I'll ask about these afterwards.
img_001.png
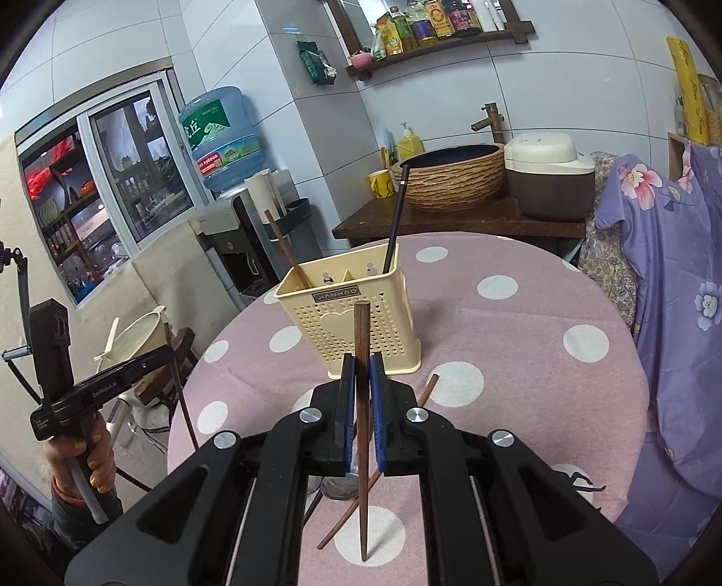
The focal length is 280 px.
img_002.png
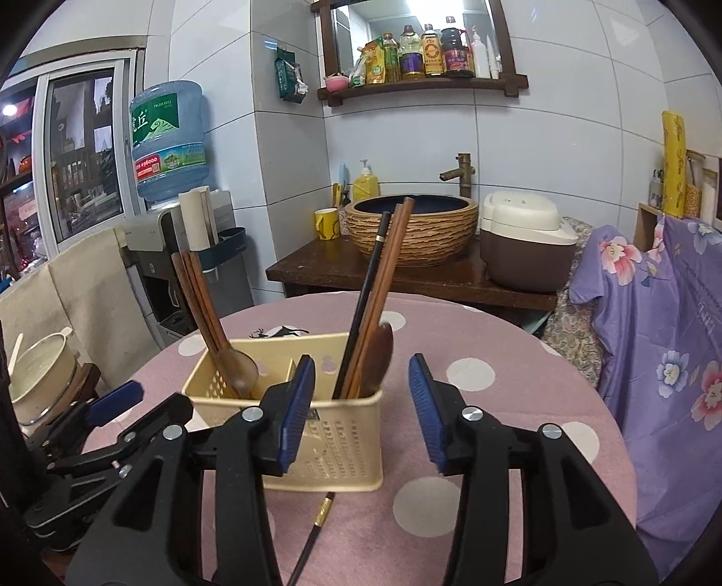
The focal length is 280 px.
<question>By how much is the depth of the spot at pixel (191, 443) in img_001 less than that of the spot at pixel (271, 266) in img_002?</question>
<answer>48.3 cm</answer>
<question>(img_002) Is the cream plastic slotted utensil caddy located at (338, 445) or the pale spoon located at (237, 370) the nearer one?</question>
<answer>The cream plastic slotted utensil caddy</answer>
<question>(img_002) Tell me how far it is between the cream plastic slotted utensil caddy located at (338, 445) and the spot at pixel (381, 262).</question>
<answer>Approximately 13.7 cm</answer>
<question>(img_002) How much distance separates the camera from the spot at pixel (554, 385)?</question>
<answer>Approximately 30.4 cm</answer>
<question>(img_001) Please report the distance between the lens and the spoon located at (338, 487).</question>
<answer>Approximately 22.7 cm</answer>
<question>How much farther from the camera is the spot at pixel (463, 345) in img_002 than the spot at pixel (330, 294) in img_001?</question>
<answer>12.6 cm</answer>
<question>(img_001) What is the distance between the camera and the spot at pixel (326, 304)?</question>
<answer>Approximately 29.9 cm</answer>
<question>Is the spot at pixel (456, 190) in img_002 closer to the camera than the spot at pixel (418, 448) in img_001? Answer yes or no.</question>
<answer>No</answer>
